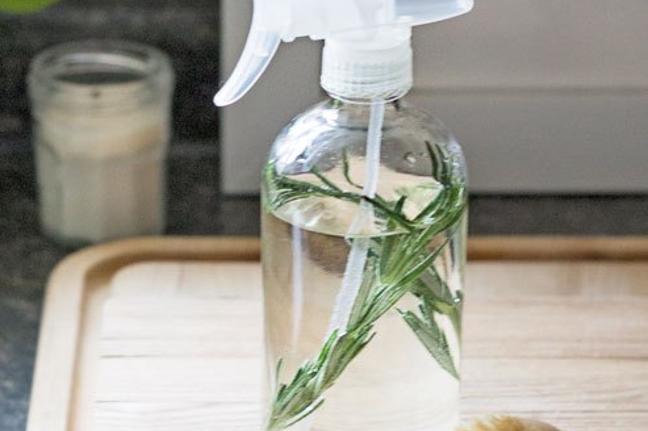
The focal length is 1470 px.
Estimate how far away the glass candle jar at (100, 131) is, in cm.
94.5
